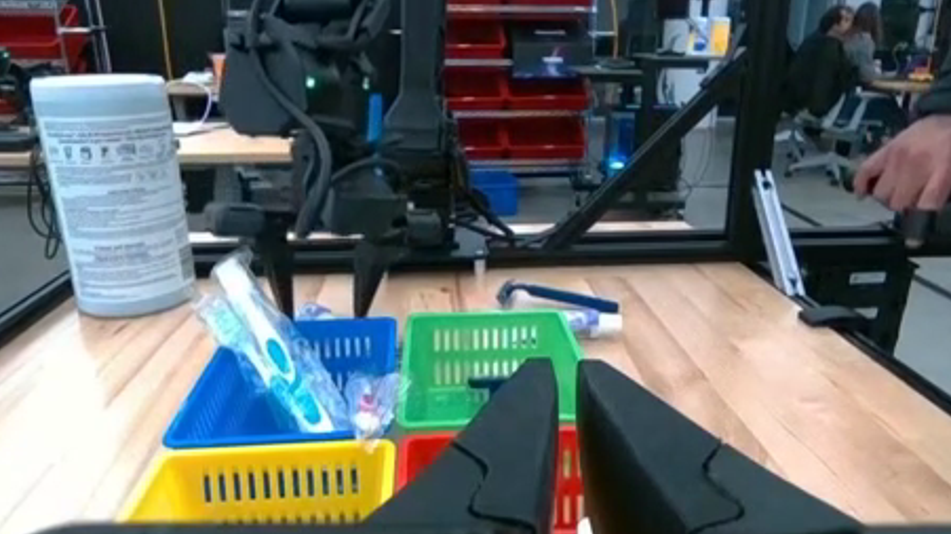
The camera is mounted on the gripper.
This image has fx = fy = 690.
Using clock directions with 12 straight ahead, is the blue basket near (226, 416) nearer 9 o'clock or 3 o'clock for someone in front of the camera facing it? Answer: 3 o'clock
Dragging the white cylindrical container near (104, 112) to the right in the image: away from the centre or toward the centre? Answer: toward the centre
